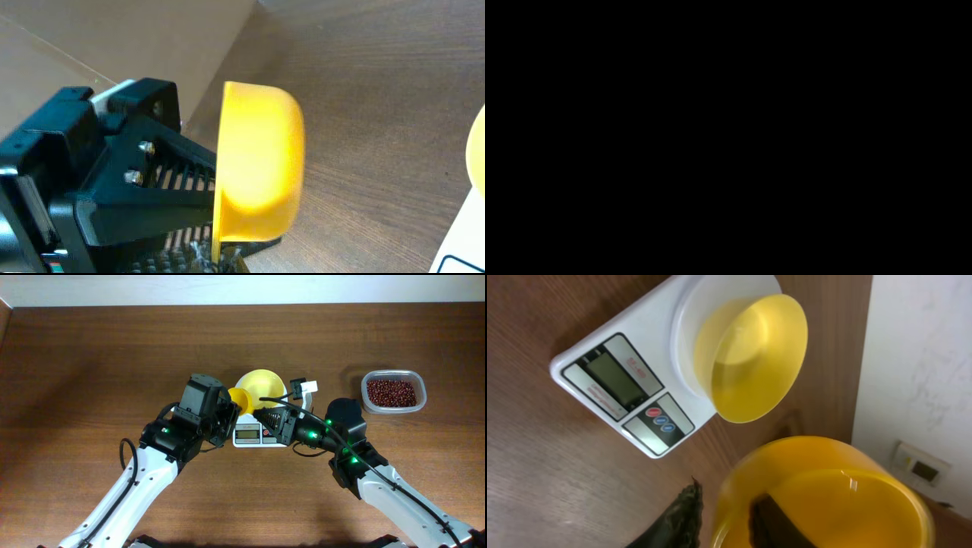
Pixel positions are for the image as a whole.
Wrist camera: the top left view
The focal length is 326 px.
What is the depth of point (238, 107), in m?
0.100
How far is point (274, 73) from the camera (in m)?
0.622
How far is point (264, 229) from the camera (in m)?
0.100
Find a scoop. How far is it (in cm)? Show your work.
Location: (259, 165)
Endpoints: (253, 242), (266, 86)
Apparent size = √((266 − 253)² + (242 − 86)²) = 157 px
True size ≈ 5.0 cm
Distance = focal length × true size / apparent size = 326 × 5.0 / 157 = 10.4 cm
